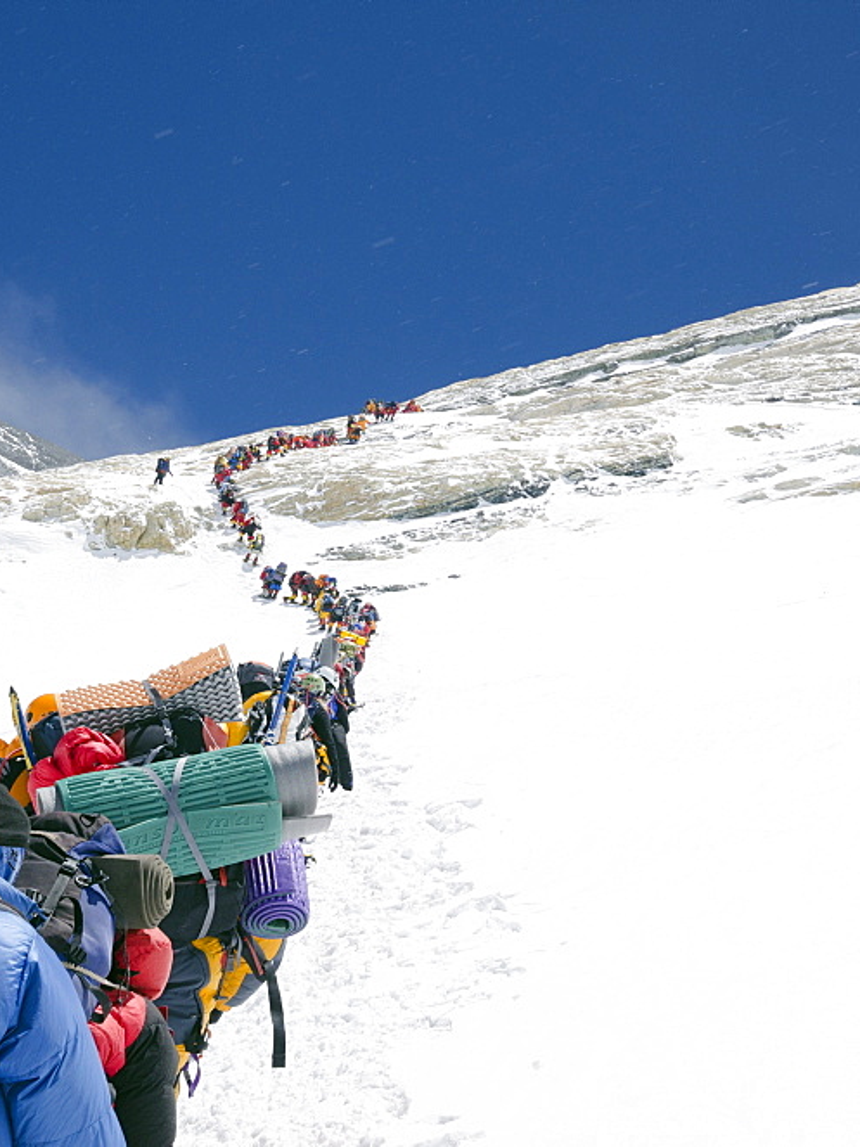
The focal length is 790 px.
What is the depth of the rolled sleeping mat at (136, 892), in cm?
302.7
